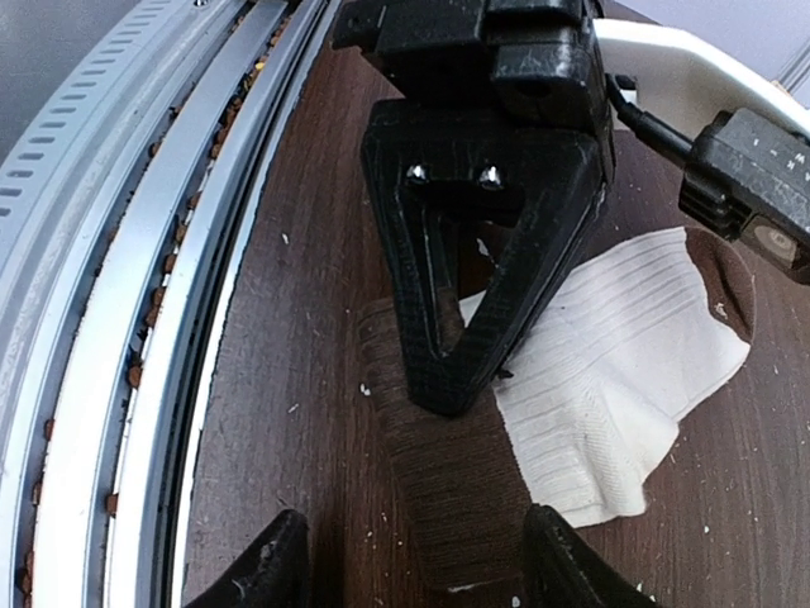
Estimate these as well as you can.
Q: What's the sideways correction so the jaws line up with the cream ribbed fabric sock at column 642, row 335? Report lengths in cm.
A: Right by 9.8 cm.
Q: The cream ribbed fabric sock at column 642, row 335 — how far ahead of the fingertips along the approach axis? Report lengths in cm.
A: 8.4 cm.
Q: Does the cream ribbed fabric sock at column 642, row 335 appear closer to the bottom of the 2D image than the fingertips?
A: No.
